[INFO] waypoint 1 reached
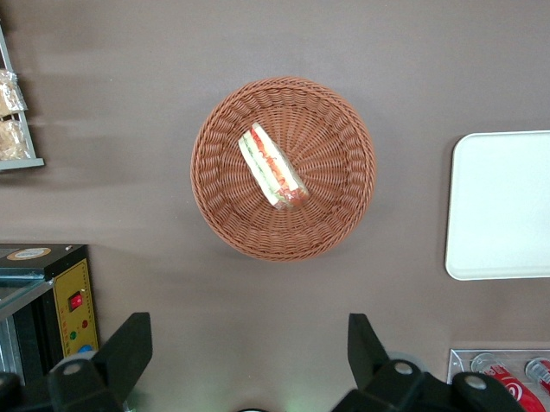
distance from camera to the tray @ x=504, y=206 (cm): 59
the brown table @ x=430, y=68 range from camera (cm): 55
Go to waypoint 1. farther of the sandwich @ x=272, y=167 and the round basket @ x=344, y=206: round basket
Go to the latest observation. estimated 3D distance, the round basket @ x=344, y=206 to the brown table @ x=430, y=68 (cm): 27
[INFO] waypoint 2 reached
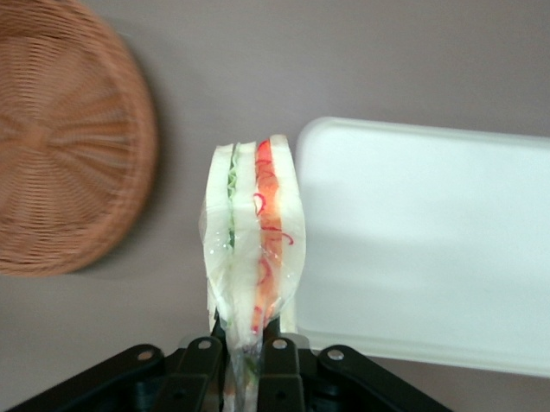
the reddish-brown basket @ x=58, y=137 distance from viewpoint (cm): 37
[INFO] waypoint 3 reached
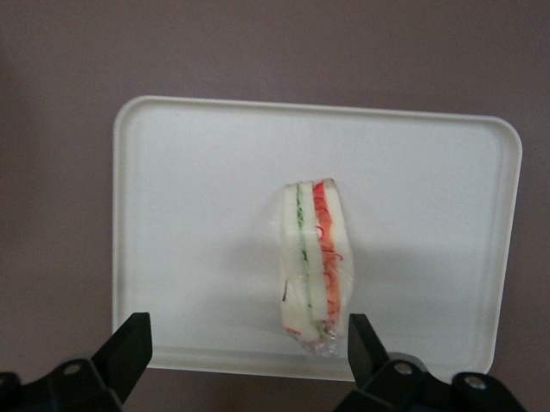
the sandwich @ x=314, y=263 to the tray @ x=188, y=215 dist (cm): 13
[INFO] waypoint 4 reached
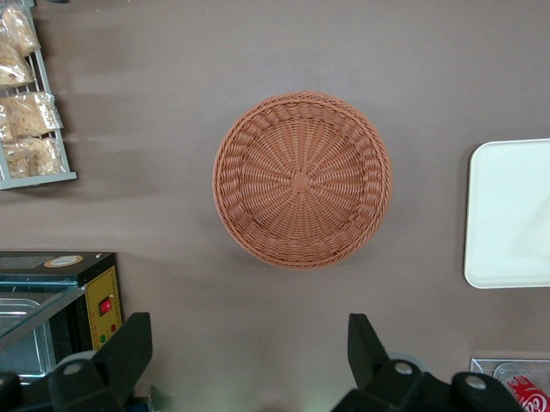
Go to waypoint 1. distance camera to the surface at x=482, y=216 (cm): 59
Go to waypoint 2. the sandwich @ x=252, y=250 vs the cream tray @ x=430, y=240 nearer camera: sandwich
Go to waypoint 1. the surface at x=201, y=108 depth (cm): 57
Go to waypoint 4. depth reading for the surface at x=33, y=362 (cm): 56
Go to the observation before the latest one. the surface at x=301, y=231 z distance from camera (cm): 29
